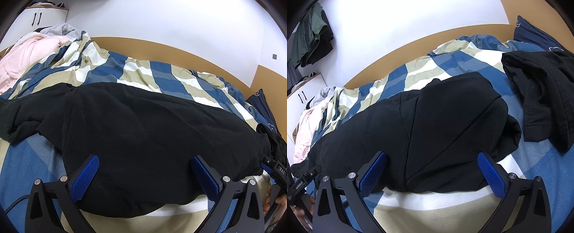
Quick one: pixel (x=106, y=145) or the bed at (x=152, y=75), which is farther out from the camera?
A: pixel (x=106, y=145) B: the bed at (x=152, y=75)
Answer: B: the bed at (x=152, y=75)
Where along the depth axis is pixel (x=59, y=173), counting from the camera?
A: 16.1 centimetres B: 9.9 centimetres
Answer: B: 9.9 centimetres
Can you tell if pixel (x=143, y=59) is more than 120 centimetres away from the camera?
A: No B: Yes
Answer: A: No
